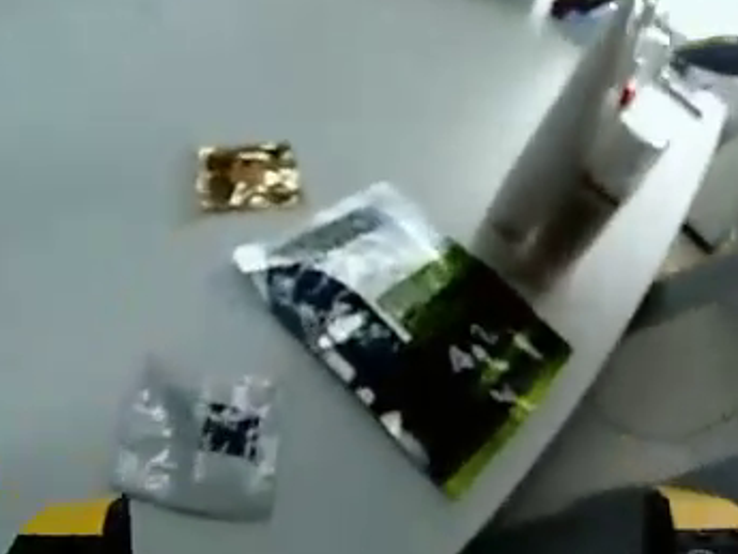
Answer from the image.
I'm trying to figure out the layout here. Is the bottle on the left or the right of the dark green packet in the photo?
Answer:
right
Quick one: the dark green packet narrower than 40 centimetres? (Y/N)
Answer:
Y
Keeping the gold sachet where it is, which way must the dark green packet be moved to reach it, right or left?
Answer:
left
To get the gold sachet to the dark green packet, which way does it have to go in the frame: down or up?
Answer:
down
